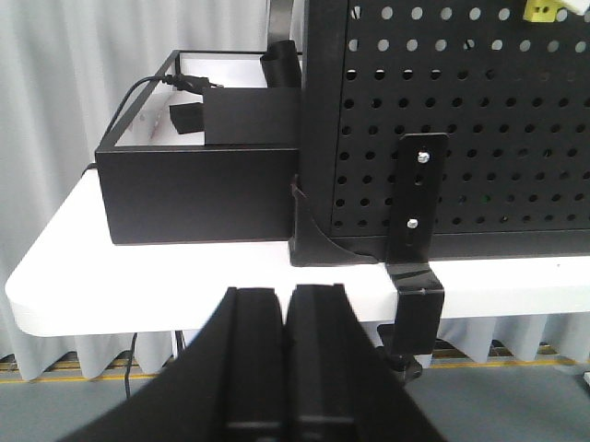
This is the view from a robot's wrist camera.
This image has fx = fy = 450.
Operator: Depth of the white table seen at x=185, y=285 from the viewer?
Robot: 29.5 centimetres
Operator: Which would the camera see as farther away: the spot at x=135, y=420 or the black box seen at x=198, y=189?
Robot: The black box seen at x=198, y=189
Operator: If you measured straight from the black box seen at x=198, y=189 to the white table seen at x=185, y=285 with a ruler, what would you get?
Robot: 6.6 centimetres
